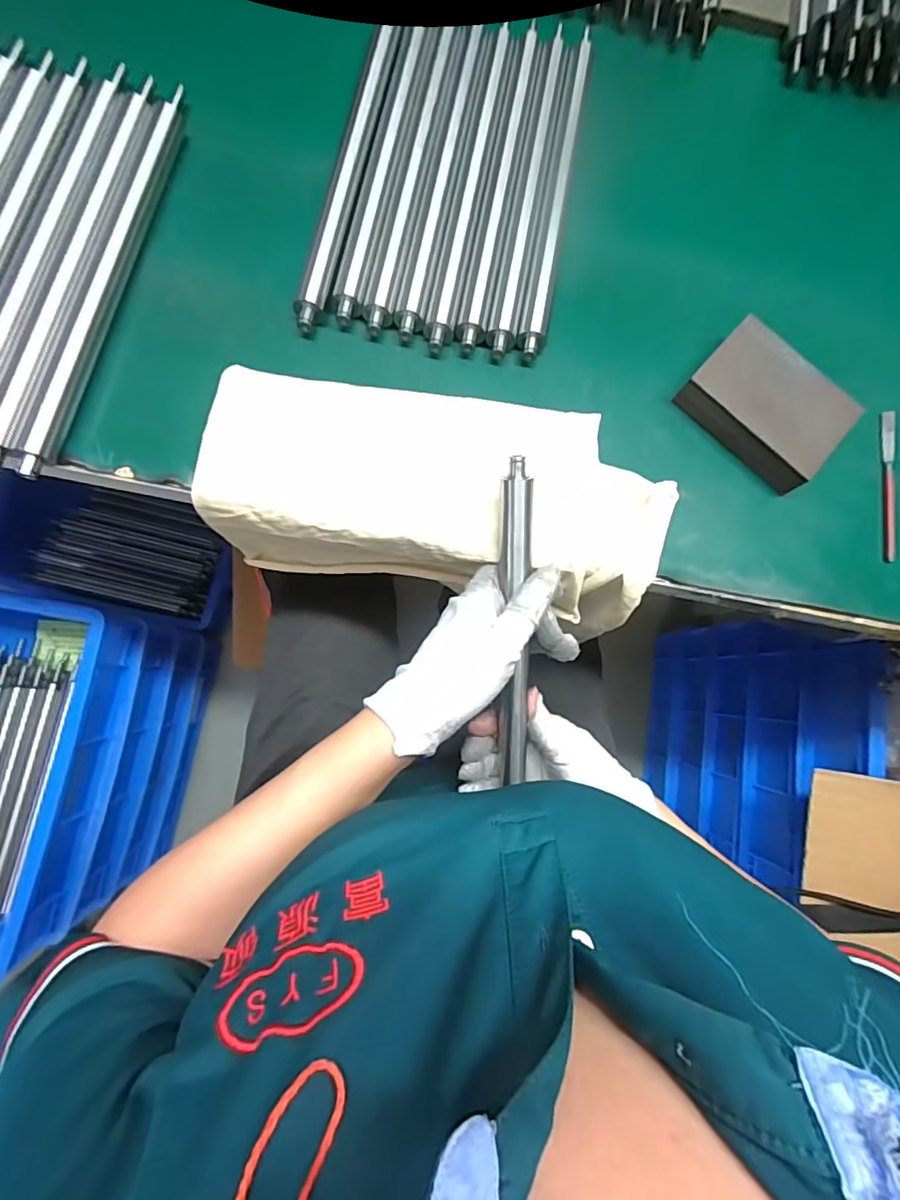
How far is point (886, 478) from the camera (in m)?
0.350
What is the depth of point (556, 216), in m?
0.354
